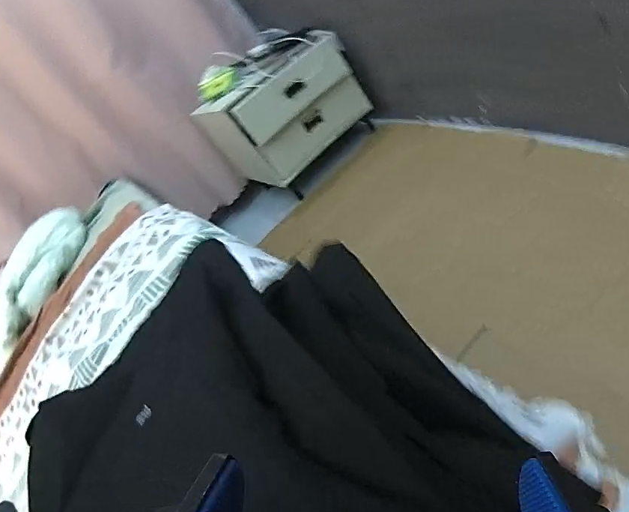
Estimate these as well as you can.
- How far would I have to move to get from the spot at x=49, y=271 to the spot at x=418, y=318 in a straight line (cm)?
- Approximately 95.4 cm
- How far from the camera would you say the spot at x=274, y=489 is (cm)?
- Approximately 16.5 cm
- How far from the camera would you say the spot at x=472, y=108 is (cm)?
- Approximately 117.5 cm
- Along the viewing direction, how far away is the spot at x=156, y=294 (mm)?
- Approximately 605 mm
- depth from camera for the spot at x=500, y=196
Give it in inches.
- Approximately 38.5 in
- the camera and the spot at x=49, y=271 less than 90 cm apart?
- No
